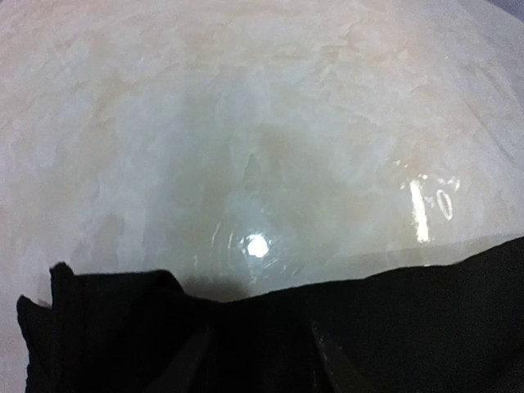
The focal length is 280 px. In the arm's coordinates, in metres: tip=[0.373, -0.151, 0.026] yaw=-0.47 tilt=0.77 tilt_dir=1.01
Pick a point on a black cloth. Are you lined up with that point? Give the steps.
Black cloth: pixel (435, 327)
Going straight down, the gripper lands at: (260, 336)
Error right in the picture ≈ 0.072 m
Error up in the picture ≈ -0.004 m
Picture right, in the arm's axes = (cos(yaw), sin(yaw)) = (cos(-0.47), sin(-0.47)) = (0.892, -0.453)
Picture up, in the arm's axes = (-sin(yaw), cos(yaw)) = (0.453, 0.892)
Move = error right × picture right + error up × picture up = 0.072 × (0.892, -0.453) + (-0.004) × (0.453, 0.892) = (0.062, -0.036) m
Goal = tip + move = (0.373, -0.151) + (0.062, -0.036) = (0.435, -0.187) m
Distance to move = √(0.062² + (-0.036)²) = 0.072 m
Lined up (within 0.02 m)? 0.072 ≥ 0.02, so no
